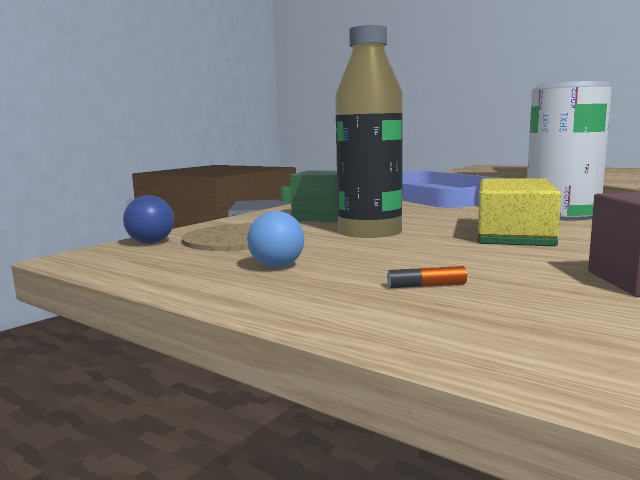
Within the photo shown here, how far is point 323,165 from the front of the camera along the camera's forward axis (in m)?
3.75

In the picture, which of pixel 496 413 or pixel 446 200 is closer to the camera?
pixel 496 413

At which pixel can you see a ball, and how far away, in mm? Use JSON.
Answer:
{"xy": [148, 219], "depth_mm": 413}

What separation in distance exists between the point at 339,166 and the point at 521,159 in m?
2.58

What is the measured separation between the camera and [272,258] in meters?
0.33

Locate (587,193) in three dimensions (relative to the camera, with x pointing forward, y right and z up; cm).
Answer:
(47.0, 23.9, 4.2)

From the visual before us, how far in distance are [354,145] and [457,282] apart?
165mm

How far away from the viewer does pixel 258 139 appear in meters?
3.87

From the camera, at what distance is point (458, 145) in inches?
118.30

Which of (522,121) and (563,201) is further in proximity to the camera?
(522,121)

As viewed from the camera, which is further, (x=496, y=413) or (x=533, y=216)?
(x=533, y=216)

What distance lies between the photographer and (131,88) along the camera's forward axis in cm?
311.4

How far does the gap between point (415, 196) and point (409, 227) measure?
146 millimetres

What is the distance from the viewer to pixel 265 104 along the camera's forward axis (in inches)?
152.43

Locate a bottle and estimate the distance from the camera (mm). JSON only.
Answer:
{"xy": [369, 139], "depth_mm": 415}

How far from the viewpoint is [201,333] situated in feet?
0.87

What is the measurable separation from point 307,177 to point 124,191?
9.548ft

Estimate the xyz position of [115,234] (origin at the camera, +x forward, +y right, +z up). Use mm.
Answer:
(3155, -1227, 33)

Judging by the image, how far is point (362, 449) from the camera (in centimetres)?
166.8
